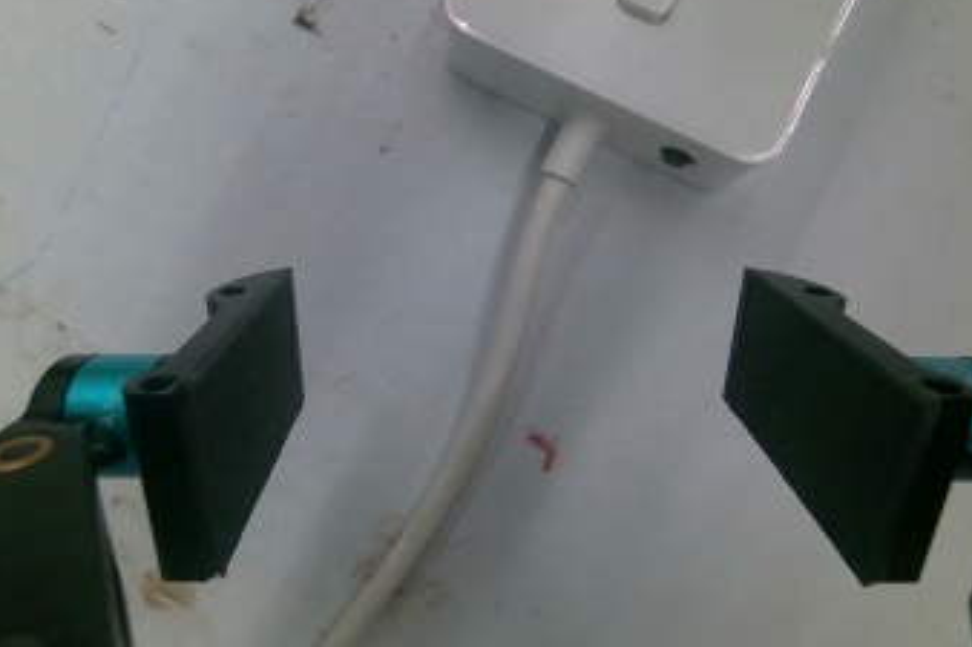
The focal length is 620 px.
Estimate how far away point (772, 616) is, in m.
0.16
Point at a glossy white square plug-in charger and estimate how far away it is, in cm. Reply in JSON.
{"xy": [677, 44], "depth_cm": 14.1}
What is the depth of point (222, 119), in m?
0.17
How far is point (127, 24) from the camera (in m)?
0.18
